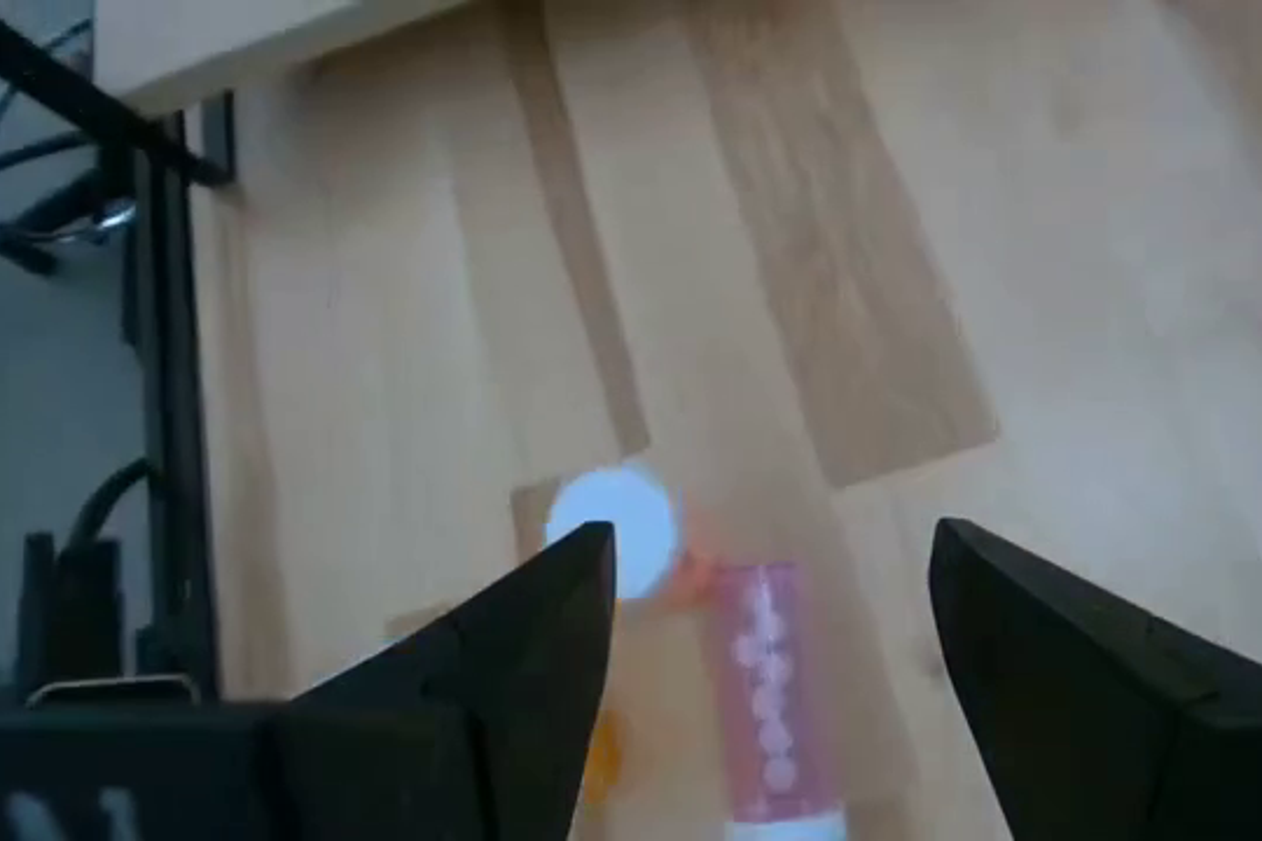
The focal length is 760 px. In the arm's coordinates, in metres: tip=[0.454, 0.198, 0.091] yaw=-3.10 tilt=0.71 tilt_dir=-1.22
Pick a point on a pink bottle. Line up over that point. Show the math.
Pink bottle: at (781, 790)
Spot straight below the gripper: (836, 603)
Gap right in the image ~ -0.015 m
Gap up in the image ~ -0.043 m
Image right, in the arm's axes = (cos(yaw), sin(yaw)) = (cos(-3.10), sin(-3.10)) = (-0.999, -0.042)
Image up, in the arm's axes = (-sin(yaw), cos(yaw)) = (0.042, -0.999)
Move = gap right * image right + gap up * image up = -0.015 * (-0.999, -0.042) + (-0.043) * (0.042, -0.999) = (0.013, 0.044) m
Target = tip + move = (0.454, 0.198) + (0.013, 0.044) = (0.467, 0.242) m
Distance to move = sqrt(0.013**2 + 0.044**2) = 0.046 m
Lined up already (within 0.02 m)? 0.046 >= 0.02, so no
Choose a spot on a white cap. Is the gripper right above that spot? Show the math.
White cap: at (615, 494)
Spot straight below the gripper: (836, 603)
Gap right in the image ~ -0.036 m
Gap up in the image ~ 0.017 m
Image right, in the arm's axes = (cos(yaw), sin(yaw)) = (cos(-3.10), sin(-3.10)) = (-0.999, -0.042)
Image up, in the arm's axes = (-sin(yaw), cos(yaw)) = (0.042, -0.999)
Move = gap right * image right + gap up * image up = -0.036 * (-0.999, -0.042) + 0.017 * (0.042, -0.999) = (0.037, -0.015) m
Target = tip + move = (0.454, 0.198) + (0.037, -0.015) = (0.491, 0.183) m
Distance to move = sqrt(0.037**2 + (-0.015)**2) = 0.040 m
Lined up (within 0.02 m)? 0.040 >= 0.02, so no
